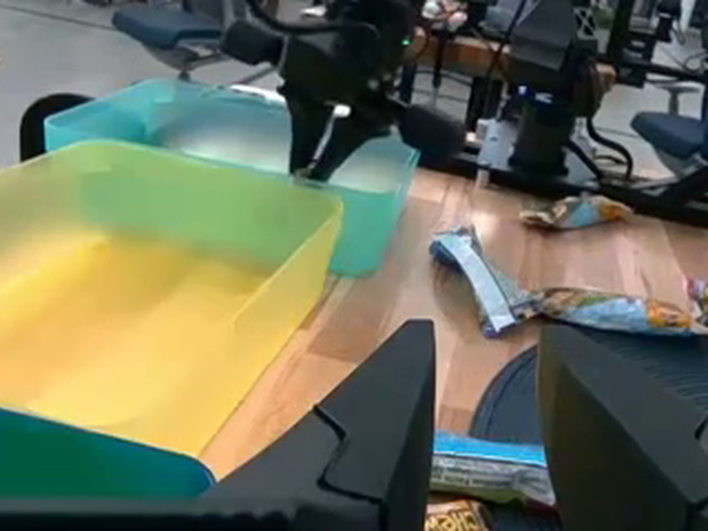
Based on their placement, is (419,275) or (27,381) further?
(419,275)

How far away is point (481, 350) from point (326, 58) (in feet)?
0.69

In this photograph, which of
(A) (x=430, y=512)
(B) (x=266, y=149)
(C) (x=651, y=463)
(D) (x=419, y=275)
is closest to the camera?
(C) (x=651, y=463)

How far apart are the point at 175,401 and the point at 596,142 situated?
620 millimetres

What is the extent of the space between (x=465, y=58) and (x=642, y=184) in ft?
3.66

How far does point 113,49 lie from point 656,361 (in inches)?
186.41

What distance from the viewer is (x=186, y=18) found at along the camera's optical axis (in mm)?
3575

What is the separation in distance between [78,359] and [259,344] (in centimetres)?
9.7

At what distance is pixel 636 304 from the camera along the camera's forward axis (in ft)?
1.58

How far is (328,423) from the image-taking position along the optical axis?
73mm

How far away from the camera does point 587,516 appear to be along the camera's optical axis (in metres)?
0.08

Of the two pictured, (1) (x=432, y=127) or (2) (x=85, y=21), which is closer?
(1) (x=432, y=127)

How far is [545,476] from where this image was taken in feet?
1.08

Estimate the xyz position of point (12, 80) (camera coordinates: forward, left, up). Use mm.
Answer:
(3817, 1730, 947)

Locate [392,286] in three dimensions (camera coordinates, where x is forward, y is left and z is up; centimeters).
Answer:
(50.9, -2.9, -1.5)

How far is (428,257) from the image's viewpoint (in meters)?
0.56

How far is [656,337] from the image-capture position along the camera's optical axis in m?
0.48

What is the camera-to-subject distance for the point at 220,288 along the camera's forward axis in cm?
47.7

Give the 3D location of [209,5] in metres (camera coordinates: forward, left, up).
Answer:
(3.501, 0.691, 1.256)

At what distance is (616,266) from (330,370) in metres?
0.30

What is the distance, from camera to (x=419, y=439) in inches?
3.14

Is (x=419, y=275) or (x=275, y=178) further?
(x=419, y=275)

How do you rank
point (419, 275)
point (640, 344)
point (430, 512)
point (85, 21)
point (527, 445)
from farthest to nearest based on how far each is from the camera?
point (85, 21) → point (419, 275) → point (640, 344) → point (527, 445) → point (430, 512)
